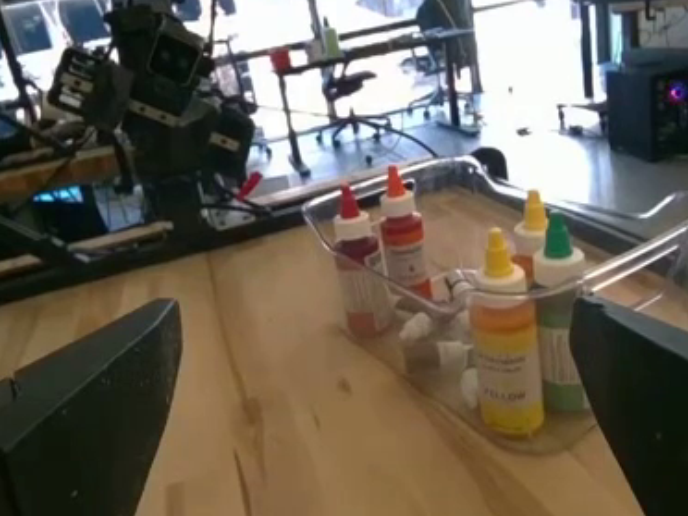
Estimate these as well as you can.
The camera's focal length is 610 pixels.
Input: Looking at this frame, should the TCP go left to align with the green cap seen at (561,248)?
Output: Nope
Input: Does the red-labelled bottle seen at (363,287) lie closer than 230 mm to the tips of the claw?
Output: Nope
Input: Camera-to-green cap seen at (561,248) range in millimeters?
Output: 334 mm
